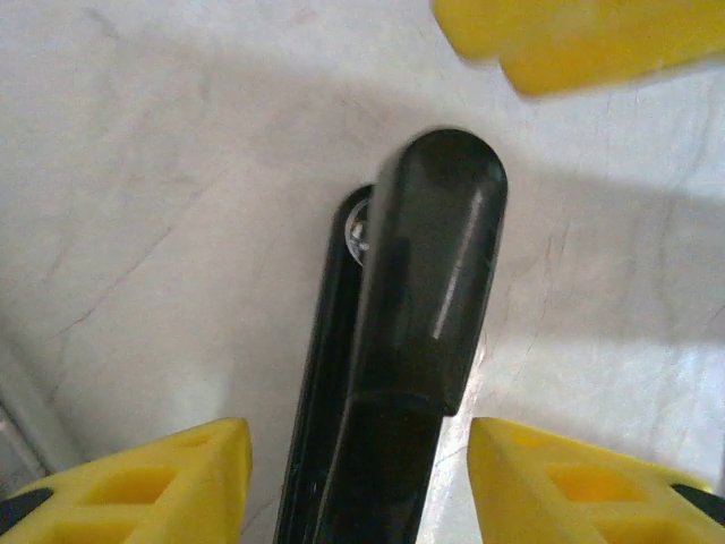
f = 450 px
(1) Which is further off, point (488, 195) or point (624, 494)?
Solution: Point (488, 195) is further.
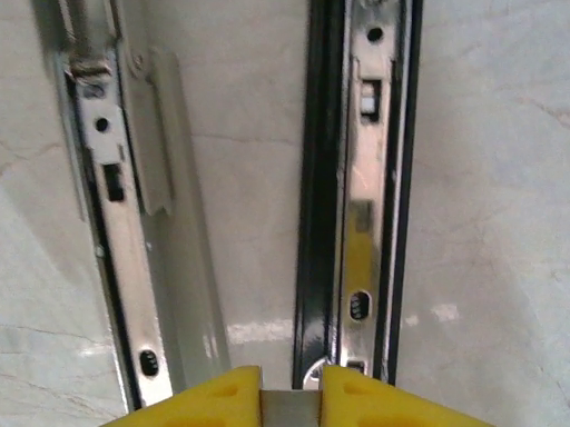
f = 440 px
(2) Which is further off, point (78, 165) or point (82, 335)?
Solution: Point (82, 335) is further.
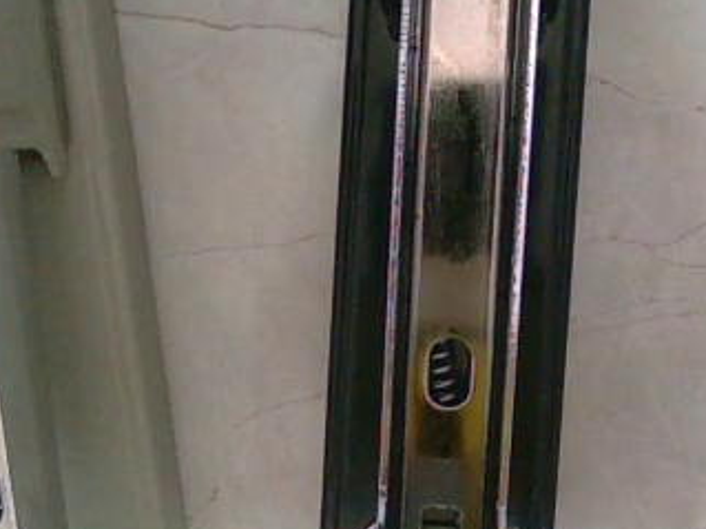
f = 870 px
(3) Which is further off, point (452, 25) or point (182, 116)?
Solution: Point (182, 116) is further.
